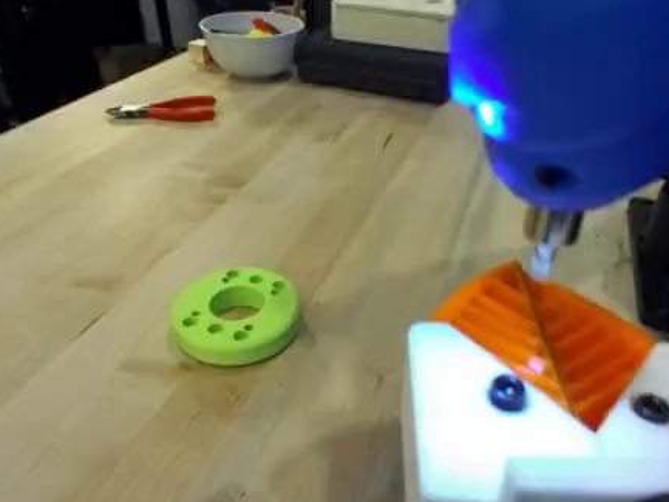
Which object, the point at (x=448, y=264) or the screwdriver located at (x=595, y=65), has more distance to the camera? the point at (x=448, y=264)
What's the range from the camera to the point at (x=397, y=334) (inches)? roughly 16 inches
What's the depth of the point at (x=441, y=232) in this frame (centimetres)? roughly 52 centimetres
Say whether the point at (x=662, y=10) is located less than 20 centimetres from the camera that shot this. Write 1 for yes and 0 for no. 1
